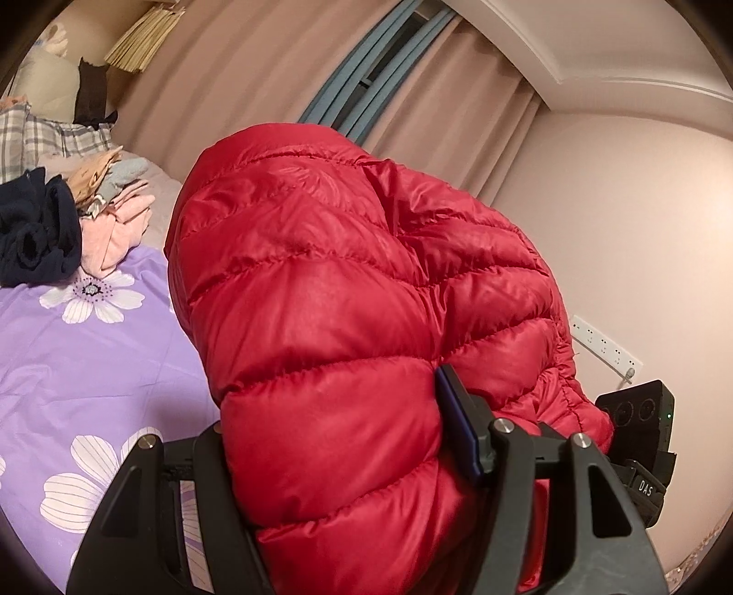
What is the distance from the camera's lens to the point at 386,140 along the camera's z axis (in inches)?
49.31

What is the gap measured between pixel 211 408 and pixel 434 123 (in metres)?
1.59

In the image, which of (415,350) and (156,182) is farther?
(156,182)

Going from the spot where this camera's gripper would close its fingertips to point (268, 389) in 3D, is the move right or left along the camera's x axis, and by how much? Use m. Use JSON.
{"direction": "left", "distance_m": 0.026}

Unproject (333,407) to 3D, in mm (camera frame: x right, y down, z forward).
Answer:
(-9, 27, 72)

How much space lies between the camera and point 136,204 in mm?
452

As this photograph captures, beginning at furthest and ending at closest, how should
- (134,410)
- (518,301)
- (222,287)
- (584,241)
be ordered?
(584,241)
(134,410)
(518,301)
(222,287)

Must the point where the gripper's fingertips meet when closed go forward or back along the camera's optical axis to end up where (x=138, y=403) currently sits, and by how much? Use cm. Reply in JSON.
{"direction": "forward", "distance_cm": 13.5}

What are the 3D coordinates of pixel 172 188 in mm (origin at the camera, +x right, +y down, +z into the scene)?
(-794, -469, 880)

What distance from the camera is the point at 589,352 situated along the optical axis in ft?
2.82

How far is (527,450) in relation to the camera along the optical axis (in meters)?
0.06

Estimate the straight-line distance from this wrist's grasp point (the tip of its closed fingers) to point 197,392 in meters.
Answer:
0.35

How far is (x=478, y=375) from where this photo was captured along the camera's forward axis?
0.10 m

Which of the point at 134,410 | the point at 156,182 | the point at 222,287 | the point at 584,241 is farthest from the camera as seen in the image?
the point at 584,241

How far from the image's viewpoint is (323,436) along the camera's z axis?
0.07 meters

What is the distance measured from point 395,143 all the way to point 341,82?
0.43 m

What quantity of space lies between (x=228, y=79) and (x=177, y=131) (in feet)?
1.10

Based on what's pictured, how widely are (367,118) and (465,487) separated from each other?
56.69 inches

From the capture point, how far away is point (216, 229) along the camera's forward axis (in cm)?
9.4

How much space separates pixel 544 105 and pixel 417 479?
7.624ft

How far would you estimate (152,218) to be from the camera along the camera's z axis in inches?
23.49

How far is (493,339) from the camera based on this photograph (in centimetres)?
11.1

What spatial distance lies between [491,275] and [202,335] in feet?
0.39

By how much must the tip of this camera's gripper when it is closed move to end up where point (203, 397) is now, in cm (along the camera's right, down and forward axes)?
(-24.6, 10.6, 22.6)

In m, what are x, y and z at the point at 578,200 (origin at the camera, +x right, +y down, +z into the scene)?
(1.070, -0.529, 1.076)

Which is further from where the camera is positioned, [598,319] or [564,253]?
[564,253]

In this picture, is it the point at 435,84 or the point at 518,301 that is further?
the point at 435,84
